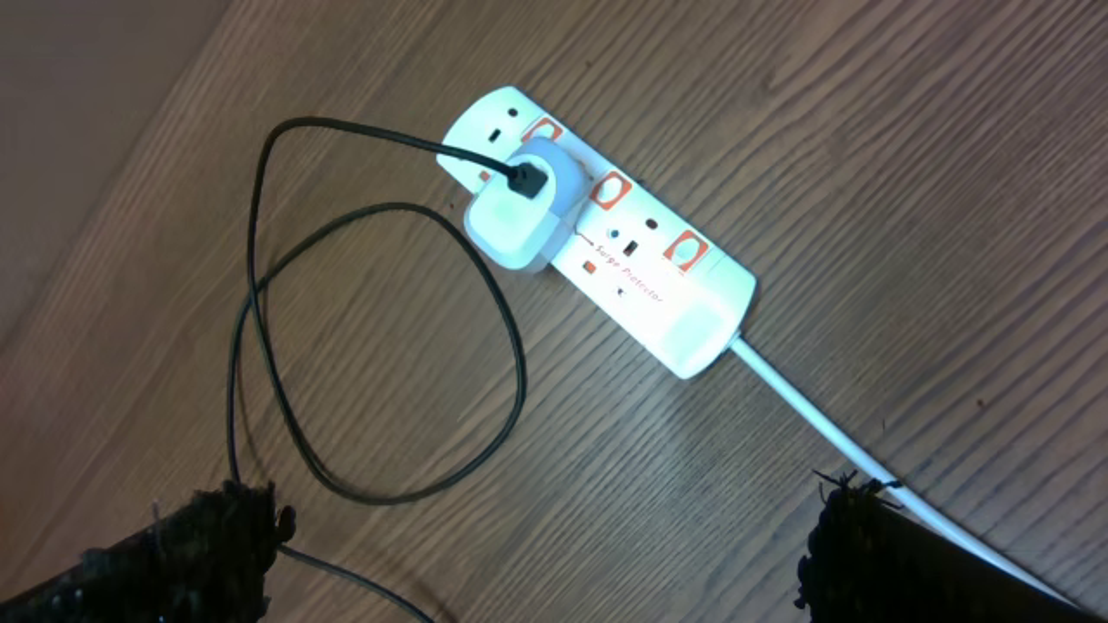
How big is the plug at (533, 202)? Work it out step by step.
True size ≈ 6.7 cm
Edges: (488, 256), (572, 157)
Size in the image = sqrt((572 - 488)^2 + (256 - 157)^2) = 130 px
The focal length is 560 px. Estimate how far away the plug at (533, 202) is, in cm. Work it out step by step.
Depth = focal length * true size / size in the image = 560 * 6.7 / 130 = 28.9 cm
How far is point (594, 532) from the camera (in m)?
0.329
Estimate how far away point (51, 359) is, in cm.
49.6
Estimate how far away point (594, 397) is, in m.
0.333
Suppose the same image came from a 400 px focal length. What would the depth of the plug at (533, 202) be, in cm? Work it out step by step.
Depth = focal length * true size / size in the image = 400 * 6.7 / 130 = 20.6 cm
